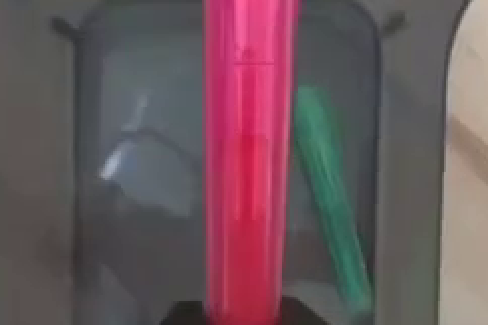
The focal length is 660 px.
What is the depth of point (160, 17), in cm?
25.9
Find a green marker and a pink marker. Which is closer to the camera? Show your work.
Green marker: at (331, 223), depth: about 25.2 cm
Pink marker: at (251, 91), depth: about 8.5 cm
Compare the depths: 8.5 < 25.2
Closer to the camera: pink marker
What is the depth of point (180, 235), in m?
0.264
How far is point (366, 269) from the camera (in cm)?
25.6
